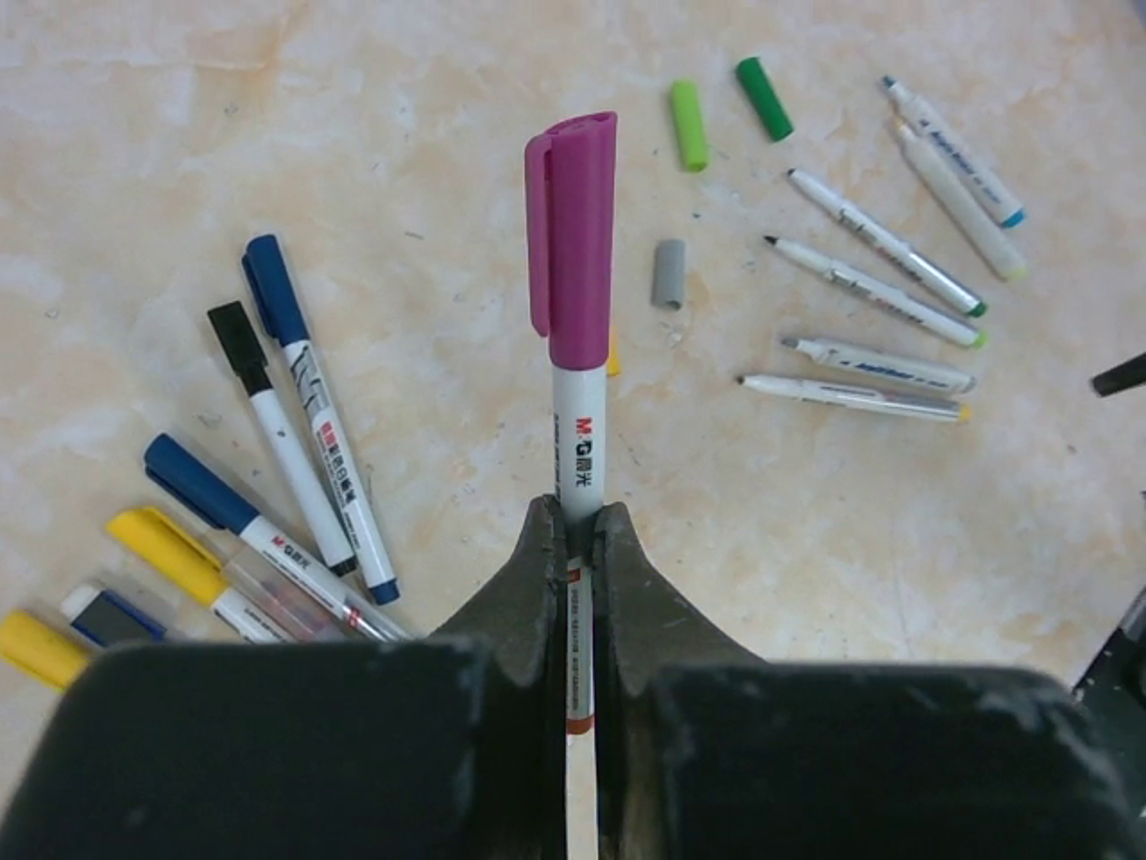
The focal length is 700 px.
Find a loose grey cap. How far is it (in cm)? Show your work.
Location: (668, 275)
Edge pixels: (667, 240), (667, 307)
Size in pixels = 307 − 240 = 67 px
Real size ≈ 3.1 cm
Distance from the camera = focal length × real size / size in pixels = 700 × 3.1 / 67 = 32.4 cm
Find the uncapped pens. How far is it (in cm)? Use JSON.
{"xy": [878, 296], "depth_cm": 34.8}
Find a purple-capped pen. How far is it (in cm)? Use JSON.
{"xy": [579, 439], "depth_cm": 13.0}
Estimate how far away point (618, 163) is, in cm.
32.1
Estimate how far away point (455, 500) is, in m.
0.27
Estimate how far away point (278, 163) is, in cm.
27.1
